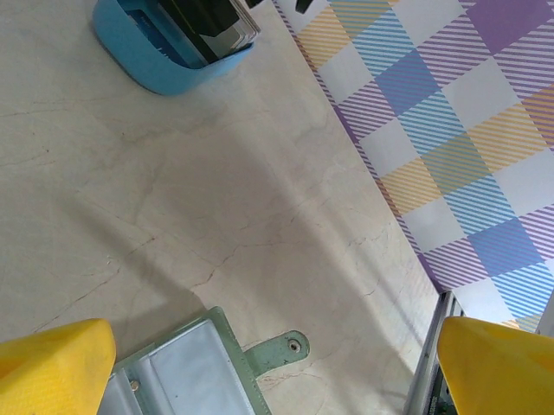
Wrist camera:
The card holder at 186,372 is located 14.7 centimetres from the end effector's fingertips.
Of the tray at 147,60 and the snap at 295,346, the one closer to the gripper's fingertips is the snap.
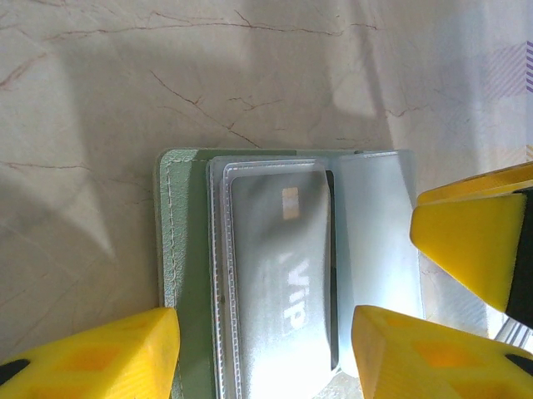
The grey-white card at 279,249 is located 2.8 centimetres from the end effector's fingertips.
